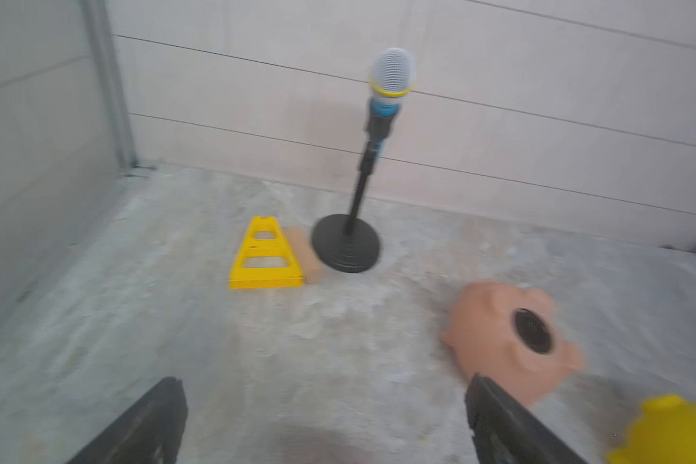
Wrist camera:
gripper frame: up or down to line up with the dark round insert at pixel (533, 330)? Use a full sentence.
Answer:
In the end effector's frame, pointing straight at the dark round insert at pixel (533, 330) requires the gripper to move down.
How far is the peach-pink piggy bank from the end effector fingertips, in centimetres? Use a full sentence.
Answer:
The gap from the gripper tips to the peach-pink piggy bank is around 28.0 cm.
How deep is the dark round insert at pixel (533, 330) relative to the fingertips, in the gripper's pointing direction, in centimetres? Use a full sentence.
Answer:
Measured along the approach axis, the fingertips are short of the dark round insert at pixel (533, 330) by 16.6 cm.
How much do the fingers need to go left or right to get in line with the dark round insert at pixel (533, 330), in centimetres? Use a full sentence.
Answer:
Relative to the jaws, the side-to-side position of the dark round insert at pixel (533, 330) is 20.4 cm to the right.
